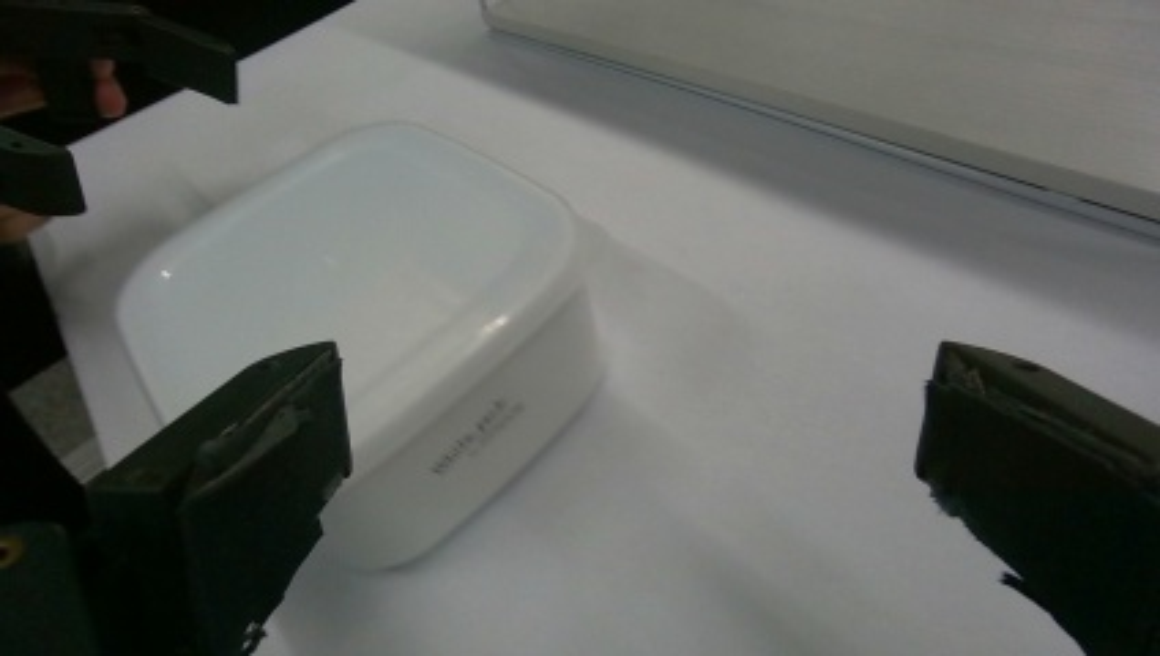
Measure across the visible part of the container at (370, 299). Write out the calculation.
Physical span ≈ 12.9 cm
Edges: (245, 194), (521, 470)
Span in pixels = √((521 − 245)² + (470 − 194)²) = 390 px
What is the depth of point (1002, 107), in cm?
22.3
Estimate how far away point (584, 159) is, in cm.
28.6
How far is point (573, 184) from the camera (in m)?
0.276
